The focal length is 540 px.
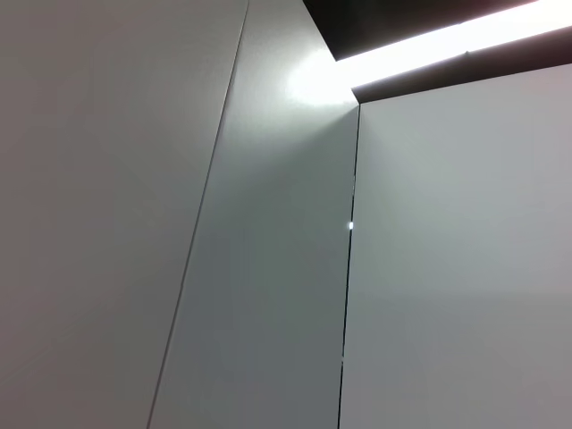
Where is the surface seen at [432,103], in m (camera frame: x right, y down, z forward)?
(0.284, -0.213, 1.025)

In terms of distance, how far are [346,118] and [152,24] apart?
54.7 cm

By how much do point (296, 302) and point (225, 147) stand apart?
0.25 m

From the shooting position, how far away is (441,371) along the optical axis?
2.572 feet

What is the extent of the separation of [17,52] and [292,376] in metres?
0.50

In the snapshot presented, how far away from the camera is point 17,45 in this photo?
408 mm

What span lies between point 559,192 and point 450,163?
18.0 cm

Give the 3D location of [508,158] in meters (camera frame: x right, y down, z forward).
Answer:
(0.370, -0.094, 0.888)

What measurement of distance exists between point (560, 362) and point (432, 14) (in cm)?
234.4

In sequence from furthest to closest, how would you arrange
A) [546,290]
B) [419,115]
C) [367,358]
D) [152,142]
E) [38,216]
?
[419,115]
[367,358]
[546,290]
[152,142]
[38,216]

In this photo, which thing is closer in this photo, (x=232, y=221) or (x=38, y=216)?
(x=38, y=216)

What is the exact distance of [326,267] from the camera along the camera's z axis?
2.838ft

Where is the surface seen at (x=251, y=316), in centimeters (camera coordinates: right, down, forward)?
(-3.4, 11.9, 64.7)

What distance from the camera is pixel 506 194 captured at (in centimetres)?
86.0

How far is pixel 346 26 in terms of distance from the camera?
2956mm

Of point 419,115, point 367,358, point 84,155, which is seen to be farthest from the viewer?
point 419,115

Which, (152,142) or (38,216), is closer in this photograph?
(38,216)

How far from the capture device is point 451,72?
289.0 centimetres

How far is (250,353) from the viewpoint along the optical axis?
635mm

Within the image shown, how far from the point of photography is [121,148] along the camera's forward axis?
19.18 inches

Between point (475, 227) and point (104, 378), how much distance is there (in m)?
0.62

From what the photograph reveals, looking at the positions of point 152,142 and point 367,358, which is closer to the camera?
point 152,142

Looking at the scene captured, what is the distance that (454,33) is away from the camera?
98.61 inches
